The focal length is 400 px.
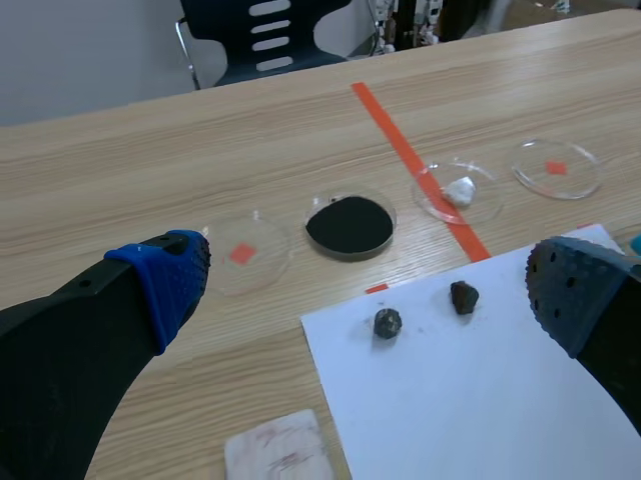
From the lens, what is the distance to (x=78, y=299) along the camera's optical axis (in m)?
0.070

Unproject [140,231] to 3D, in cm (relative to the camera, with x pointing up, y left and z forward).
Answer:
(1.6, 18.3, 39.1)

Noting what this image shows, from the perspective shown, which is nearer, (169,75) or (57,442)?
(57,442)

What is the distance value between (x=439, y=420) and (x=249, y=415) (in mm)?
134

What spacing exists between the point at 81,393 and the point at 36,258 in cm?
38.2

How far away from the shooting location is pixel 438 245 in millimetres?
370

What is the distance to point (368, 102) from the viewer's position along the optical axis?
519 mm

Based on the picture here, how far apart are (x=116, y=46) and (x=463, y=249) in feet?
3.187

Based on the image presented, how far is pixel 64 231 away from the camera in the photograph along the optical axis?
0.394 m

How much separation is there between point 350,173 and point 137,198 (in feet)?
0.758

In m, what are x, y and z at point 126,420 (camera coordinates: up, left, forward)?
(-0.125, 0.142, 0.280)

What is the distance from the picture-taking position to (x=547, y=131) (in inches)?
18.51

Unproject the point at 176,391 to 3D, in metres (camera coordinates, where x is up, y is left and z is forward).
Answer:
(-0.108, 0.110, 0.292)

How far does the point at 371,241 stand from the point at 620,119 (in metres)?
0.371

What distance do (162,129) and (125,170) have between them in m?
0.080

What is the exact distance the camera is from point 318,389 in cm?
29.0

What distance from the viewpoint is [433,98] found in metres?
0.521

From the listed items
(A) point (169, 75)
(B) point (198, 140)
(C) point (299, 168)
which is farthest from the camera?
(A) point (169, 75)

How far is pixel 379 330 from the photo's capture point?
1.002 ft

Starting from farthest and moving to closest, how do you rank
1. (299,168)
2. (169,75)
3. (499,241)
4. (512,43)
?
(169,75) → (512,43) → (299,168) → (499,241)

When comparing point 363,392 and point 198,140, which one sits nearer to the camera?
point 363,392

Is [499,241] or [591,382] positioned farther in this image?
[499,241]

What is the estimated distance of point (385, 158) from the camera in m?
0.449
